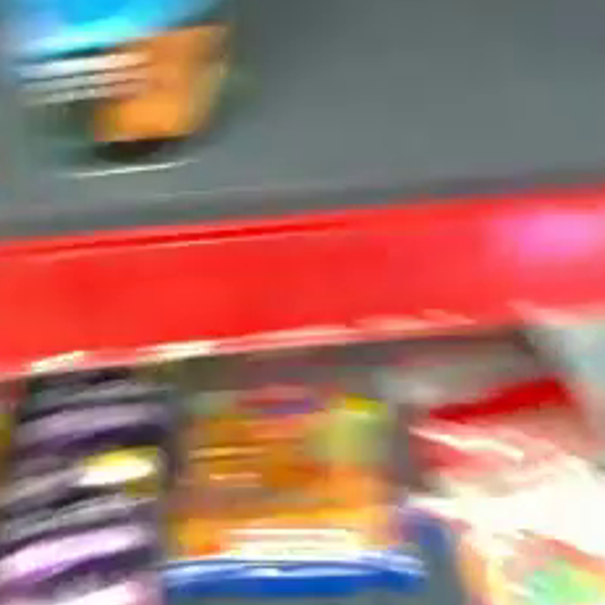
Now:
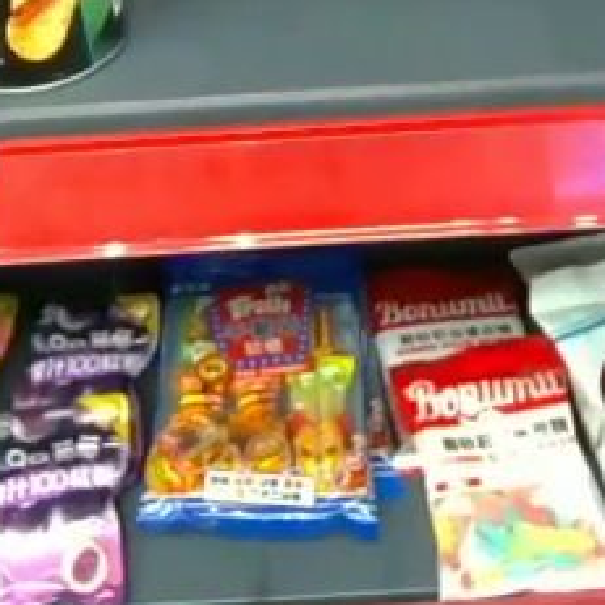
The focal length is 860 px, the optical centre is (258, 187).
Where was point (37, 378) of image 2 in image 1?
[52, 433]
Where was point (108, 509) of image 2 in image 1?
[138, 575]
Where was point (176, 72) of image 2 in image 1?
[300, 149]
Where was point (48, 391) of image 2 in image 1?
[64, 447]
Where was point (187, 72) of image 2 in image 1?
[312, 149]
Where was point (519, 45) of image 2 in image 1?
out of view
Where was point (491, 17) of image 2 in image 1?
out of view
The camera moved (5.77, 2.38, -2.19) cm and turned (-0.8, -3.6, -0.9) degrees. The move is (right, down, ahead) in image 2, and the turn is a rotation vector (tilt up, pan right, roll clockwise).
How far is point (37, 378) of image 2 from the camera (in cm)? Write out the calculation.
Match in image 1: (52, 433)
Lens distortion: small
With the camera's turn undone = (52, 433) rotated by (0.8, 3.6, 0.9) degrees = (105, 414)
Parallax in x = 105 - 37 = 68 px
Pixels from centre = 105 - 258 = -153 px
Depth = (focal length * move right - pixels from centre * move ahead) / parallax = (860 * 5.77 - (-153) * (-2.19)) / 68 = (4962.2 - 335.07) / 68 = 4627.13 / 68 = 68.0 cm
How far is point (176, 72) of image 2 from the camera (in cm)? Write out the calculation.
Match in image 1: (300, 149)
Lens distortion: small
With the camera's turn undone = (300, 149) rotated by (0.8, 3.6, 0.9) degrees = (355, 138)
Parallax in x = 355 - 176 = 179 px
Pixels from centre = 355 - 258 = 97 px
Depth = (focal length * move right - pixels from centre * move ahead) / parallax = (860 * 5.77 - 97 * (-2.19)) / 179 = (4962.2 - (-212.43)) / 179 = 5174.63 / 179 = 28.9 cm
